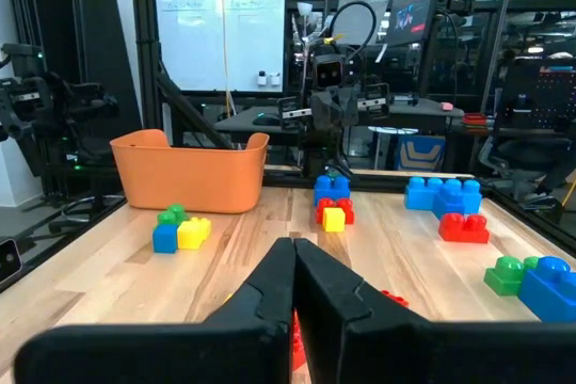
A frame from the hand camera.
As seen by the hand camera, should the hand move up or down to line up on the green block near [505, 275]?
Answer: Down
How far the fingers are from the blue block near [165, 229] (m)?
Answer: Around 0.400 meters
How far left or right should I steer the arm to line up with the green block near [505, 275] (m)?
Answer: Right 0.272 meters
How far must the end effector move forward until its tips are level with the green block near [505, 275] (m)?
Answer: Around 0.247 meters
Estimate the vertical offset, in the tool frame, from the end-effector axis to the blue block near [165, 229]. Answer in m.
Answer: Down 0.161 meters
